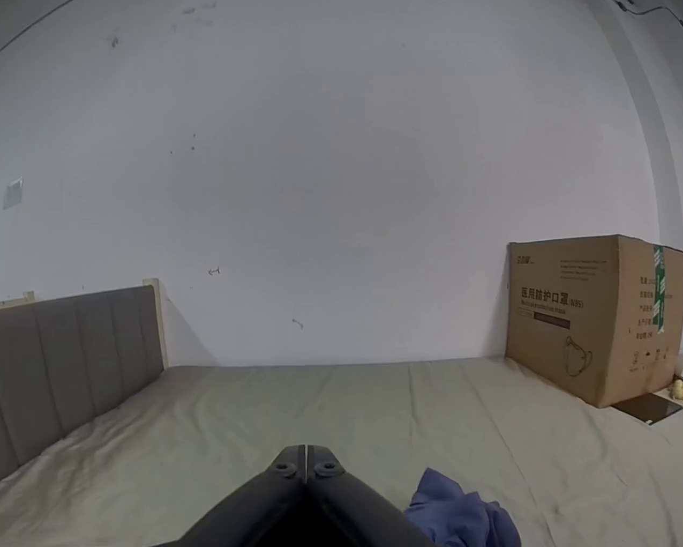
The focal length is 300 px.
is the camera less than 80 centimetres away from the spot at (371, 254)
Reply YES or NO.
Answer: NO
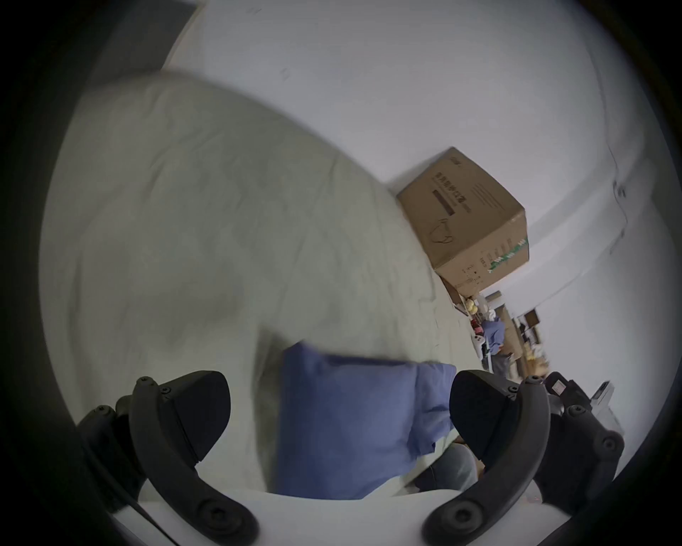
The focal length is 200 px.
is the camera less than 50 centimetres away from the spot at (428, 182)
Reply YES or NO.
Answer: NO
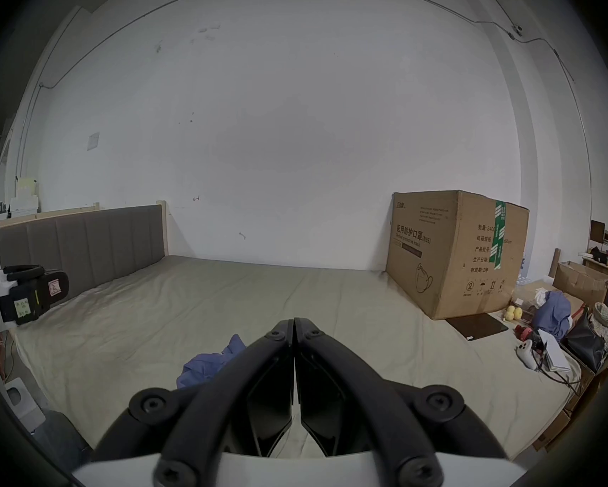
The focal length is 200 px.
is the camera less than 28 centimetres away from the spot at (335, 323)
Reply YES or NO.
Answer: NO
